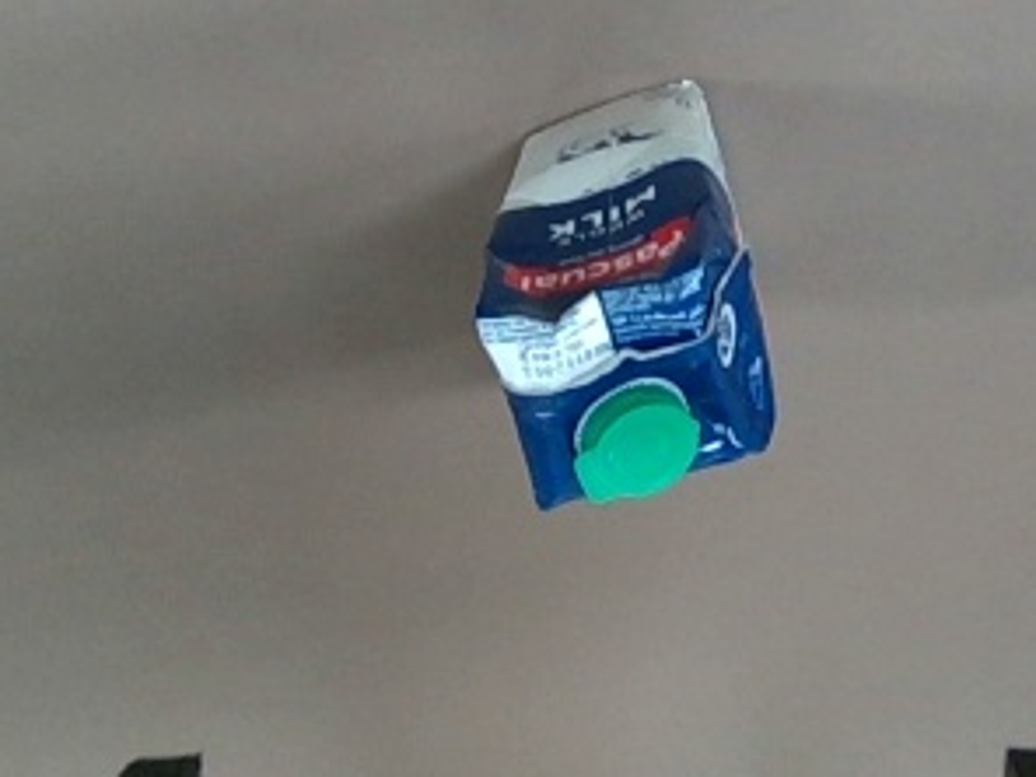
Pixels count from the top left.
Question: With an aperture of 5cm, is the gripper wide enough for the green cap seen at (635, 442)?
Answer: Yes.

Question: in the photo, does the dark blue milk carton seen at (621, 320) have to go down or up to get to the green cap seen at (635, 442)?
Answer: Down.

